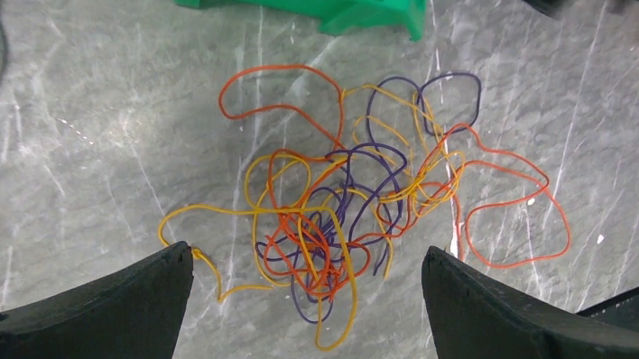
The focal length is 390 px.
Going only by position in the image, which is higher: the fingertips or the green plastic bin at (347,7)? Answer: the green plastic bin at (347,7)
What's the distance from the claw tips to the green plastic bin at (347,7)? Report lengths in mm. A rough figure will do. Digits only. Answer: 140
